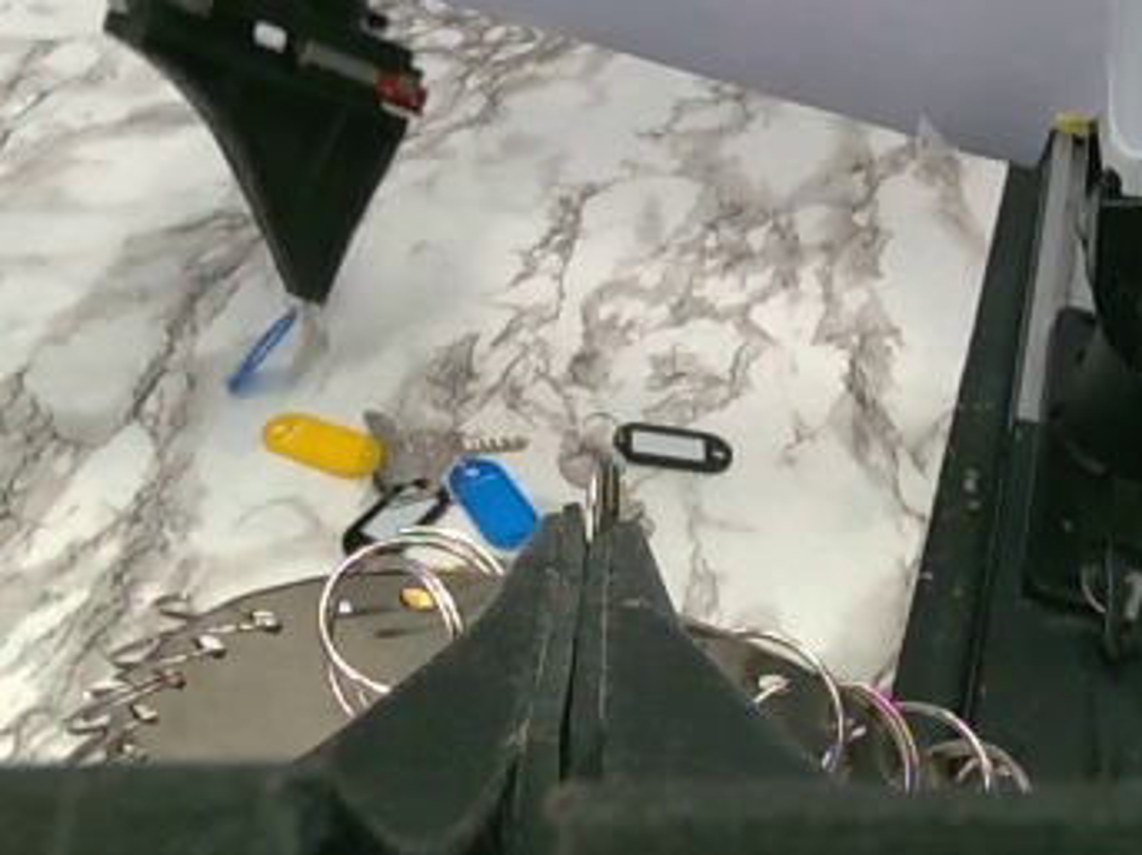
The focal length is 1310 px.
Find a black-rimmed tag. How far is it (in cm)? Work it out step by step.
Pixel: (644, 440)
Endpoints: (614, 440), (729, 457)
Size in pixels = √((729 - 614)² + (457 - 440)²) = 116 px
True size ≈ 4.7 cm
Depth = focal length × true size / size in pixels = 1310 × 4.7 / 116 = 53.1 cm
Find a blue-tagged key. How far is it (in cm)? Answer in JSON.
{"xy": [487, 490], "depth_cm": 49.2}
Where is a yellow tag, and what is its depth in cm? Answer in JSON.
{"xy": [294, 437], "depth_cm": 50.0}
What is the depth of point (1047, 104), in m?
0.795
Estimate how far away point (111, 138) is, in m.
0.642
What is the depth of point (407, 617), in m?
0.446
